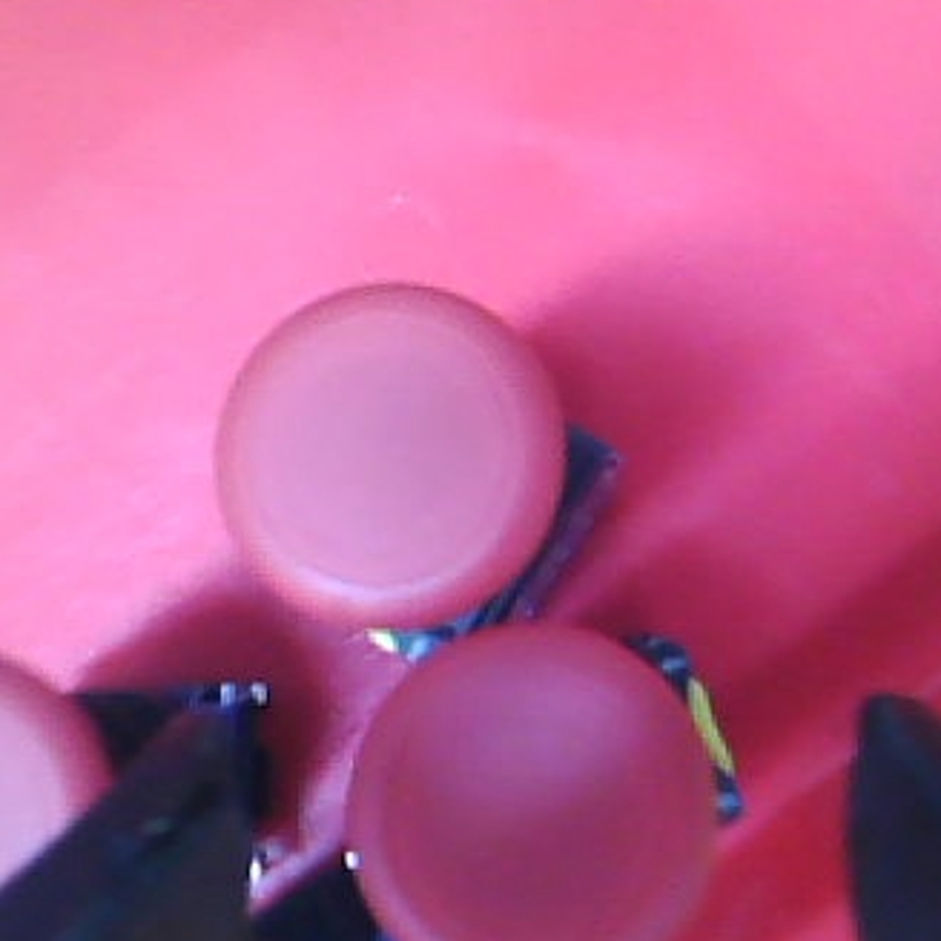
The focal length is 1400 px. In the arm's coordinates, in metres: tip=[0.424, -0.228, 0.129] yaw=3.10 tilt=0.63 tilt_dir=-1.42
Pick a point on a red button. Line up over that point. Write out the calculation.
Red button: pixel (532, 790)
Where the gripper would land: (590, 810)
Offset right in the image ≈ -0.006 m
Offset up in the image ≈ 0.002 m
Image right, in the arm's axes = (cos(yaw), sin(yaw)) = (cos(3.10), sin(3.10)) = (-0.999, 0.042)
Image up, in the arm's axes = (-sin(yaw), cos(yaw)) = (-0.042, -0.999)
Move = offset right × image right + offset up × image up = -0.006 × (-0.999, 0.042) + 0.002 × (-0.042, -0.999) = (0.006, -0.002) m
Goal = tip + move = (0.424, -0.228) + (0.006, -0.002) = (0.430, -0.230) m
Distance to move = √(0.006² + (-0.002)²) = 0.006 m
Lined up before the move (within 0.02 m)? 0.006 < 0.02, so yes
